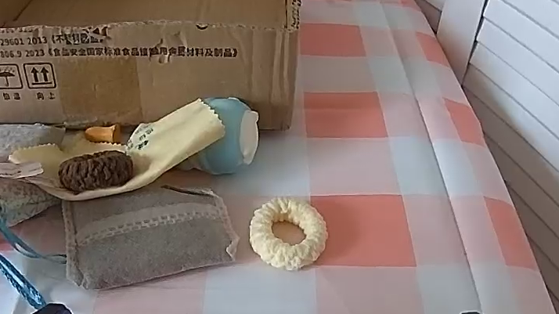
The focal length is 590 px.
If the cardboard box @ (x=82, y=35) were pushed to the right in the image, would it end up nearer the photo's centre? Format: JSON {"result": "yes"}
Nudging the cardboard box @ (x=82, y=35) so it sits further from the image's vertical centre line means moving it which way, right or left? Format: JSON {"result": "left"}
